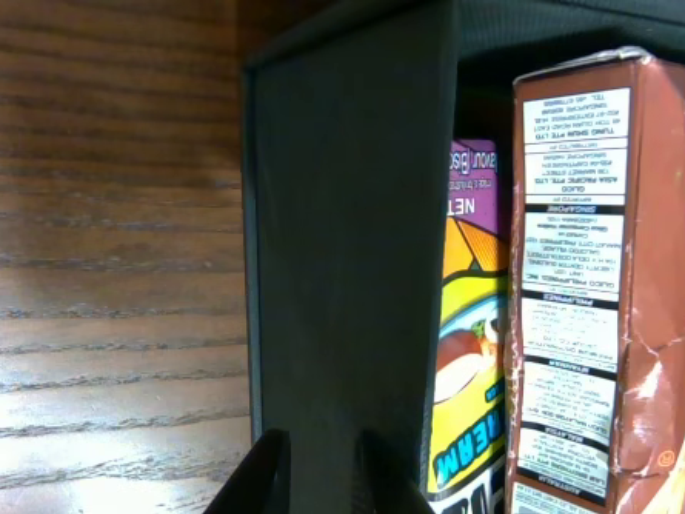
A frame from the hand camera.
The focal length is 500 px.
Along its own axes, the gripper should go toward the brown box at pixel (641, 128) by 0.06 m right and 0.06 m up.
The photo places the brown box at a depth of 0.08 m.
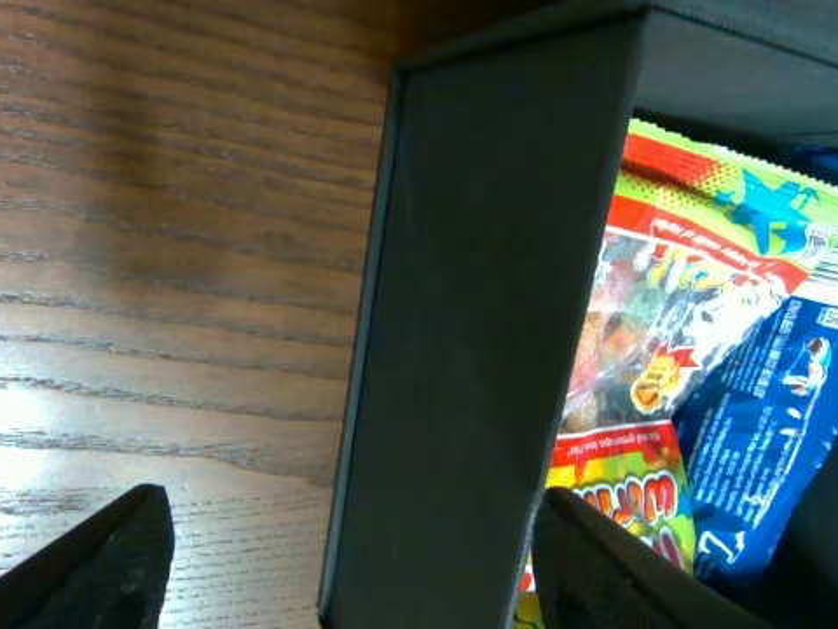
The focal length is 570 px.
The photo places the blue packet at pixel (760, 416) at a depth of 0.20 m.
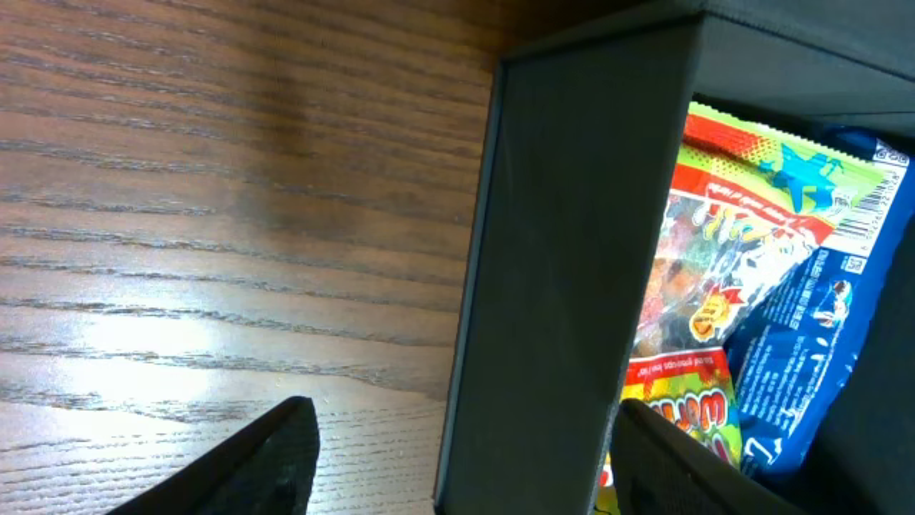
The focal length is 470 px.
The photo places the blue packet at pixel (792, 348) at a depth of 0.20 m.
